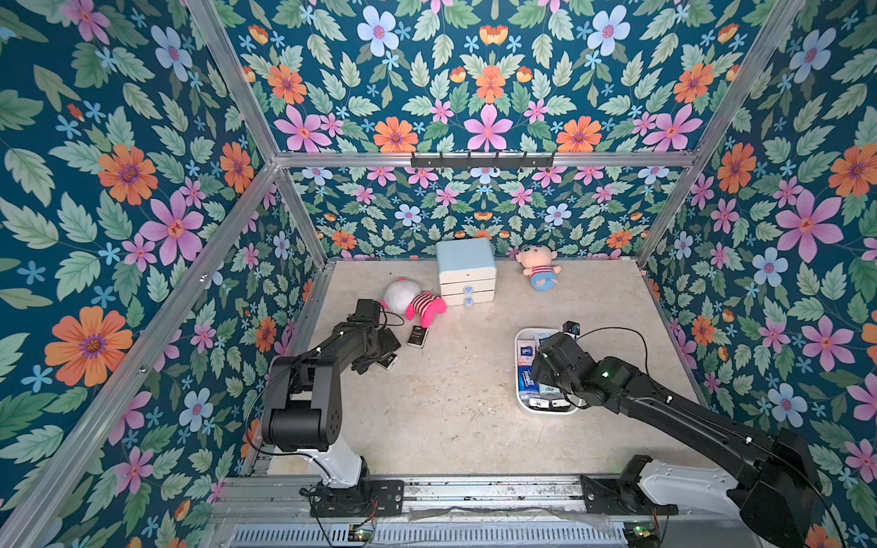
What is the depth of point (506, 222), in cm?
114.6
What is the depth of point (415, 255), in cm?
126.0
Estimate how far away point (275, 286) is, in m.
0.998
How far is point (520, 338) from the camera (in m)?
0.949
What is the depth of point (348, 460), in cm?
62.2
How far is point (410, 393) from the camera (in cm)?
91.4
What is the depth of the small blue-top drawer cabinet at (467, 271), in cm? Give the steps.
Real size ≈ 21.1 cm
Edge pixels: (464, 238), (470, 304)
Size in pixels = √((470 − 464)² + (304 − 238)²) = 66 px
Focal length ≈ 330 px
Depth = focal length × real size ÷ size in pixels = 330 × 21.1 ÷ 66 = 105.5 cm
